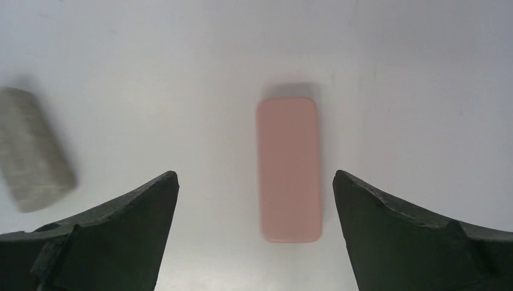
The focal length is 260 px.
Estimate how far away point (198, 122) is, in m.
0.332
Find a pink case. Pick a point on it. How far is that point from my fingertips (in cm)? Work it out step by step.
Where the fingertips would meet: pixel (255, 175), depth ≈ 14.9 cm
Pink case: pixel (289, 171), depth ≈ 29.0 cm
Ahead = object depth − fingertip depth = 29.0 − 14.9 = 14.1 cm
Right of the fingertips ≈ 3.6 cm
Down from the fingertips ≈ 1.1 cm
Total distance = √(ahead² + right² + down²) = √(14.1² + 3.6² + 1.1²) = 14.6 cm
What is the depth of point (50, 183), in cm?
32.1
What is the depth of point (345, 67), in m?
0.311
